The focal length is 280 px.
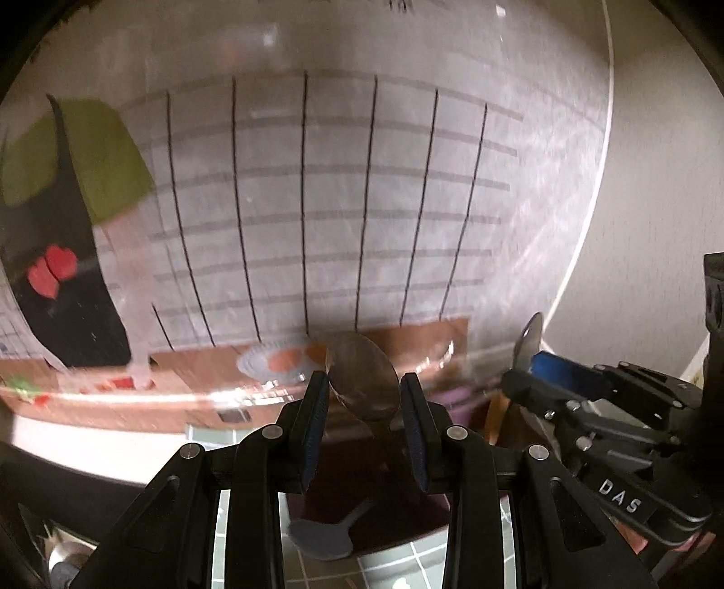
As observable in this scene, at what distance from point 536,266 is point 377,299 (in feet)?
0.592

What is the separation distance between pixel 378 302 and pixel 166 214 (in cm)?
17.0

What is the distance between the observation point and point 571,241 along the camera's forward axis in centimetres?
24.6

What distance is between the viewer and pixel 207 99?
0.104m

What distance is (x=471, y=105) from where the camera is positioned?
14.2 cm

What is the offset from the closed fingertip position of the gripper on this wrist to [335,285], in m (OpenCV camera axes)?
(-0.020, -0.050, 0.073)

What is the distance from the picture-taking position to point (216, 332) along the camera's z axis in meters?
0.198

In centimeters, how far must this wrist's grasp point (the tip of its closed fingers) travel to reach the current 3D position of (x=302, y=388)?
14.8

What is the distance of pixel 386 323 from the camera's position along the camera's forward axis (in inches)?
9.48

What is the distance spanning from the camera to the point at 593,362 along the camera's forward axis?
0.246 m

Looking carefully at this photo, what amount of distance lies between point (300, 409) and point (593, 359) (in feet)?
1.112

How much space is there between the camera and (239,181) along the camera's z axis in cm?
14.1

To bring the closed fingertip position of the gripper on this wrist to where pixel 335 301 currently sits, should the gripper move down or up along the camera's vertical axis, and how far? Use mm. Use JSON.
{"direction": "up", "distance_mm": 38}

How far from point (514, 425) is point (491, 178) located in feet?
0.633

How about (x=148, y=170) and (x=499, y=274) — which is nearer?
(x=148, y=170)

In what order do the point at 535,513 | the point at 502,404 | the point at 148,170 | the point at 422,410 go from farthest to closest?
the point at 502,404
the point at 148,170
the point at 422,410
the point at 535,513

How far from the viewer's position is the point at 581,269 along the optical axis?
0.257 m

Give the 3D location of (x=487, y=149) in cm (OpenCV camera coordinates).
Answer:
(9.1, -11.4, 16.5)

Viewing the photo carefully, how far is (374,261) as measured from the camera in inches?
7.88

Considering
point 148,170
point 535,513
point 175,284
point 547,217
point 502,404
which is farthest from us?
point 547,217

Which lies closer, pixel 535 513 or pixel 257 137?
pixel 535 513

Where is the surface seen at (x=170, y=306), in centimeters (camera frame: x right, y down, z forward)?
(-14.5, 0.0, 17.3)

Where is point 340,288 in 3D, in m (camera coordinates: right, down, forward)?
(-0.016, -0.013, 0.207)

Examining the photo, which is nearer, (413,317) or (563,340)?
(413,317)

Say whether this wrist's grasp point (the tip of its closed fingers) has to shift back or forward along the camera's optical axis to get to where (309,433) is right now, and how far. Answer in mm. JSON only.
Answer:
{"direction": "back", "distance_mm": 51}

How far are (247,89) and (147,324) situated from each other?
0.608 ft

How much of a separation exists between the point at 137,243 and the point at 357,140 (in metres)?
0.159
